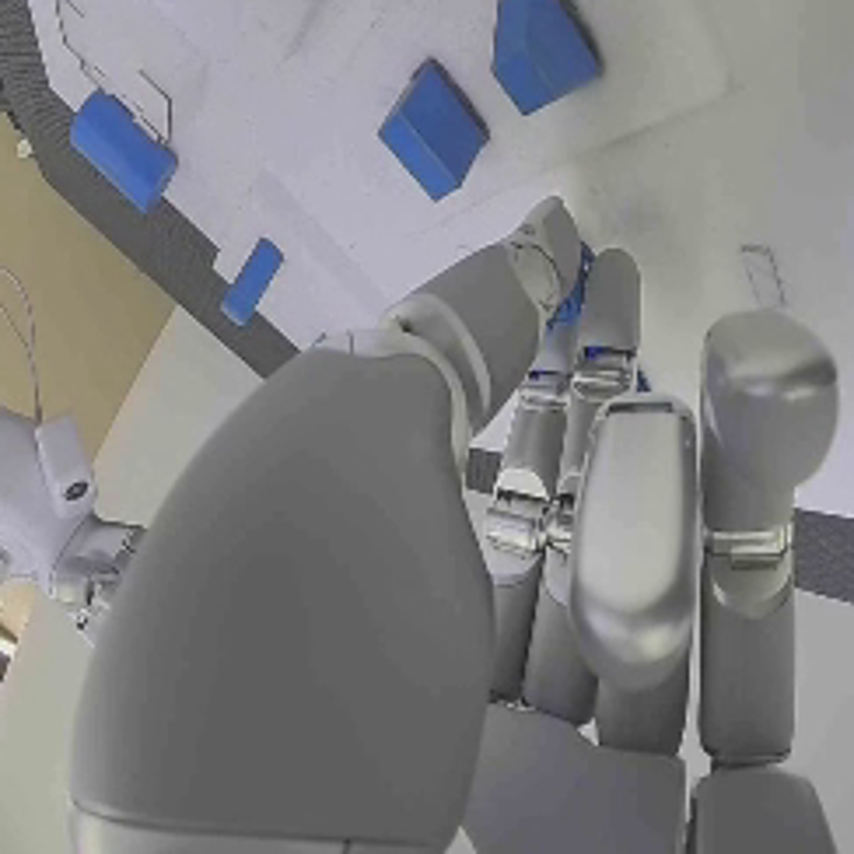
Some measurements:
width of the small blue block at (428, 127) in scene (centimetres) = 2
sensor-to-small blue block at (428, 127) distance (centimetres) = 10
